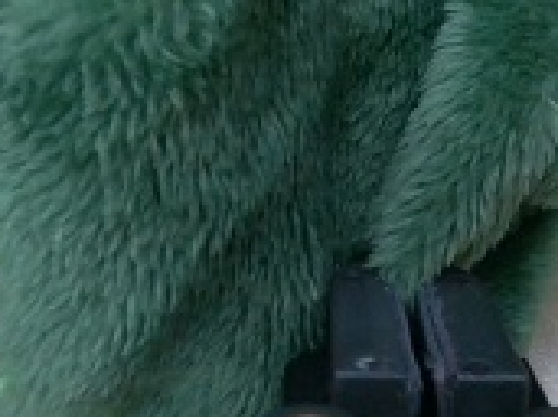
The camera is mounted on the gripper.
[INFO] Distance (the surface at column 510, row 356, the surface at column 419, row 294) (inches): 0.7
[INFO] the surface at column 181, row 343 distance from the surface at column 461, row 109 (inches): 1.7
[INFO] range to the surface at column 419, row 294 (inches): 3.4
[INFO] range to the surface at column 543, row 63 (inches): 3.3
[INFO] depth at the surface at column 354, row 210 (inches): 3.5
[INFO] distance camera to the surface at column 455, row 30 (inches): 3.3
[INFO] the surface at column 461, row 109 z distance from camera (inches): 3.3
